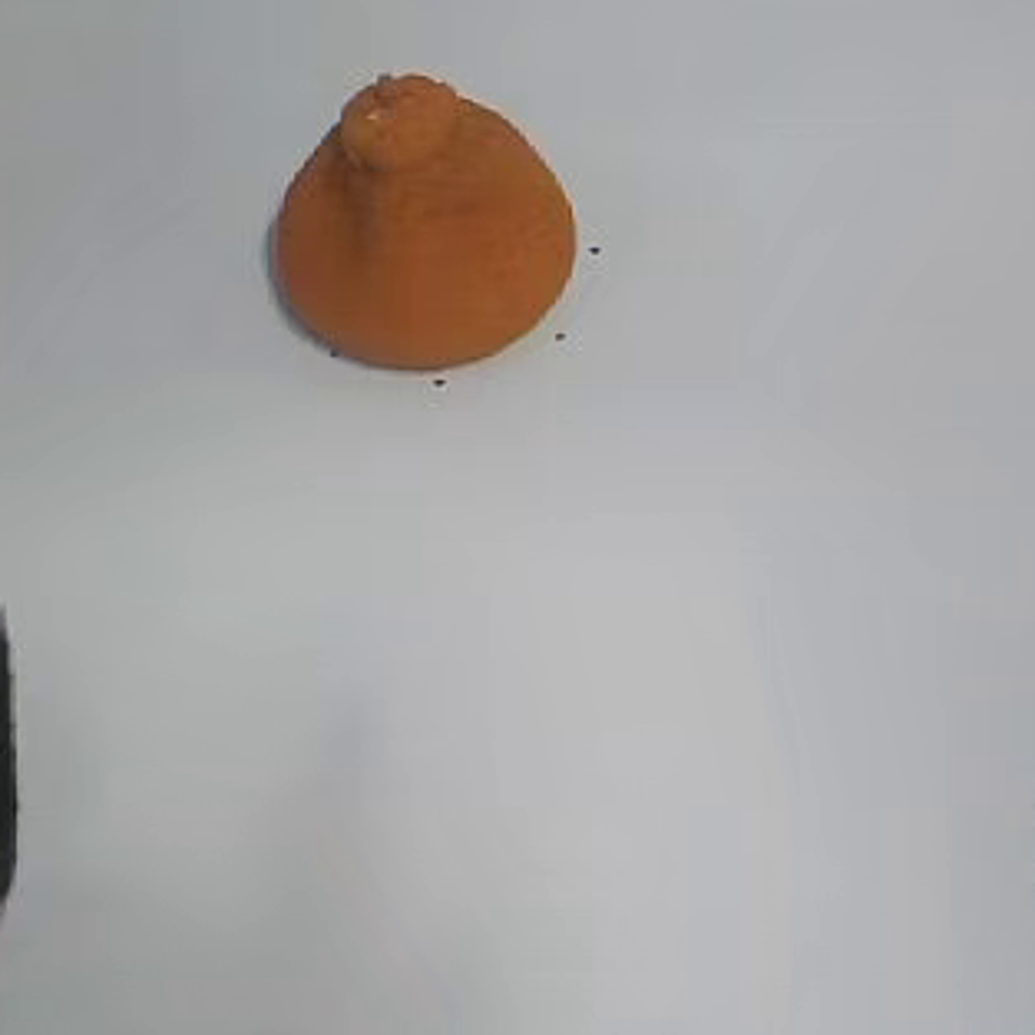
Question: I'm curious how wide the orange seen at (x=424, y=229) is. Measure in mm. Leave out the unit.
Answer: 95

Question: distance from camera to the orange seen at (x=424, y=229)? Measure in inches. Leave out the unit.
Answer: 21.4

